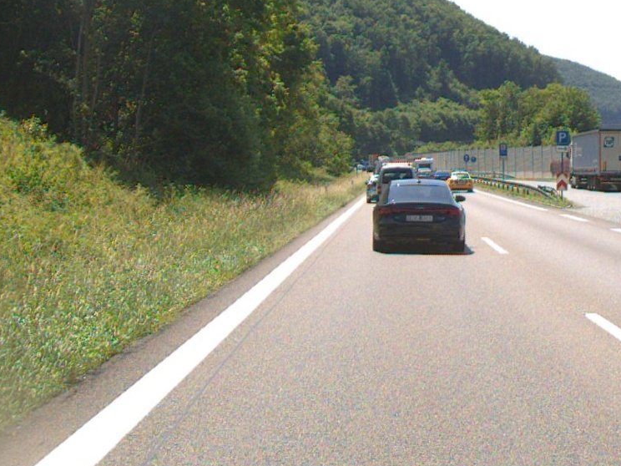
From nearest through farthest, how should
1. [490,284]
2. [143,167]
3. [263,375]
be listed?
1. [263,375]
2. [490,284]
3. [143,167]

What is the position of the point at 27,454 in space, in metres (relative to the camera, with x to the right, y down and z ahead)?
(-1.54, 1.15, 7.59)

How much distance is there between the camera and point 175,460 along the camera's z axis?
732 cm

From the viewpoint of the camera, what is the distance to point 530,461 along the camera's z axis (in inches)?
287

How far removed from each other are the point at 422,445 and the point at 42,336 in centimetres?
361

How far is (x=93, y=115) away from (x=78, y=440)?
38824 mm

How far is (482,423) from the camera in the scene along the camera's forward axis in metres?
8.37

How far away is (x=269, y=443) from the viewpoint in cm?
784

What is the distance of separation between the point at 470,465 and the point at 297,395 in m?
2.54

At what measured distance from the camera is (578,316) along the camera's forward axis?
48.6 ft

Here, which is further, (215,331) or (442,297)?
(442,297)

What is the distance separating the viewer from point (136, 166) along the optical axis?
45.4 m

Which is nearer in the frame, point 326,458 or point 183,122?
point 326,458

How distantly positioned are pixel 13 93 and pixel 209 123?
783cm

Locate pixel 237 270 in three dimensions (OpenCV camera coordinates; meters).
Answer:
(-1.09, 0.54, 20.52)

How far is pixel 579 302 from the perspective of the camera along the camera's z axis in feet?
54.1

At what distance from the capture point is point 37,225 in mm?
22146

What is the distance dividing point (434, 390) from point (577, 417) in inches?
50.2

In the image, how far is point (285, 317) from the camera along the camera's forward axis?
48.3 feet

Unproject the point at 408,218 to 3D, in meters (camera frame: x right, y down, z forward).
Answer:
(1.89, -0.27, 25.95)

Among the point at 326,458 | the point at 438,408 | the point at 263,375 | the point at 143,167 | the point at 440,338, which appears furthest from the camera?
the point at 143,167

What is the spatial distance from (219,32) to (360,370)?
120 ft

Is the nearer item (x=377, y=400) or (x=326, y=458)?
(x=326, y=458)
